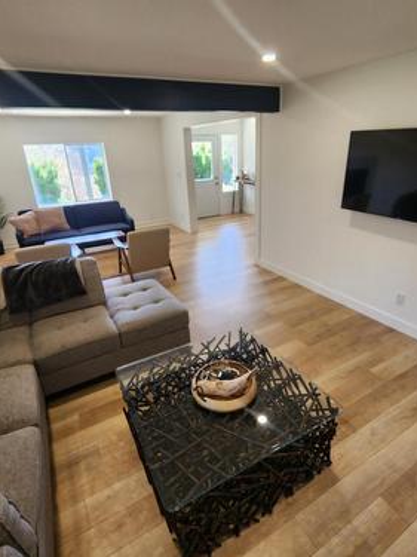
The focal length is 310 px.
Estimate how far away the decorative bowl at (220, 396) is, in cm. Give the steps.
Opposite edges: (190, 386), (258, 386)
Physical size ≈ 33.8 cm
Size in pixels = 258 - 190 = 68 px
Distance = focal length · physical size / size in pixels = 310 · 33.8 / 68 = 154.1 cm
